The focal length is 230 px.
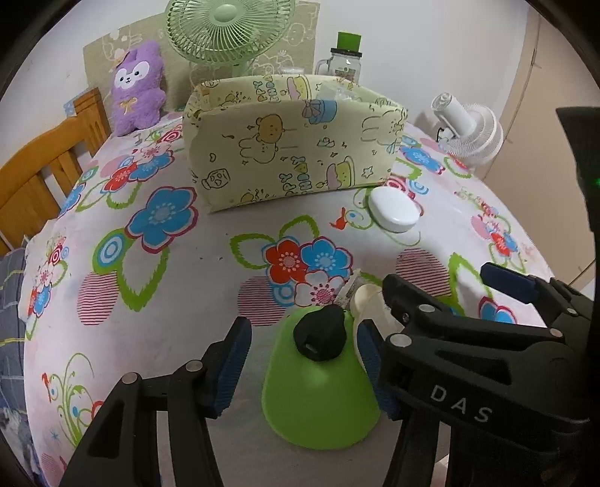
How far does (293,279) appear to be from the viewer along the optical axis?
171mm

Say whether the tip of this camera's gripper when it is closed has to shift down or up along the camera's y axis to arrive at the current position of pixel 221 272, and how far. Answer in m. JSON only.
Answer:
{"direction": "up", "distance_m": 0.027}

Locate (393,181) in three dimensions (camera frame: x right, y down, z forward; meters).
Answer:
(0.113, -0.100, 0.259)

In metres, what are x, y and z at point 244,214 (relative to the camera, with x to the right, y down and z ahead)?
(-0.054, -0.043, 0.205)

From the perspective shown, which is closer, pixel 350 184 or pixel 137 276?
pixel 137 276

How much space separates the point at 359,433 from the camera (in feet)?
0.344

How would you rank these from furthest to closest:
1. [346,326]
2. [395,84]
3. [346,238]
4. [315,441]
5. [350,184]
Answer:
[395,84], [350,184], [346,238], [346,326], [315,441]

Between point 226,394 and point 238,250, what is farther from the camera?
point 238,250

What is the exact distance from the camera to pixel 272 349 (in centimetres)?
14.0

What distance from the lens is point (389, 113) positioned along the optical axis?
6.45 inches

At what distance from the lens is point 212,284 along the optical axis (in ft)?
0.535

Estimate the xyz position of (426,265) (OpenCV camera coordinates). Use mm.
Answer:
(112, 3, 188)

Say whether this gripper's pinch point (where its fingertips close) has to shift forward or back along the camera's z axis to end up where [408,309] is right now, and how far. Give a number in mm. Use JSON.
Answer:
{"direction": "back", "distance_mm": 36}

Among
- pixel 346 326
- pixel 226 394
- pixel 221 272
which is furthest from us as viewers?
pixel 221 272

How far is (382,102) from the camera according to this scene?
190 millimetres

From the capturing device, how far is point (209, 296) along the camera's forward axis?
0.515 ft

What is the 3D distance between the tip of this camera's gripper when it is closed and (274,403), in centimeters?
5.2

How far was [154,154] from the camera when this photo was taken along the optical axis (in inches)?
10.83

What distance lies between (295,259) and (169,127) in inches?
15.67

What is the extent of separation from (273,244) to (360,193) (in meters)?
0.117

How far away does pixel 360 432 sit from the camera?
0.105 metres

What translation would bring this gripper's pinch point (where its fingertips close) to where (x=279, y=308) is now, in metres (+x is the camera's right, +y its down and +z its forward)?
(-0.016, -0.003, 0.027)

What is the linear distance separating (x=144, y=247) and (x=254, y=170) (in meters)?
0.123

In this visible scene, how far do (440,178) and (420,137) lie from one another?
17.0 centimetres

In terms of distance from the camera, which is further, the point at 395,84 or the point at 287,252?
the point at 395,84

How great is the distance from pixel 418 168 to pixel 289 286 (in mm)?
268

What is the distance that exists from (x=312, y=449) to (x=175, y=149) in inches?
15.33
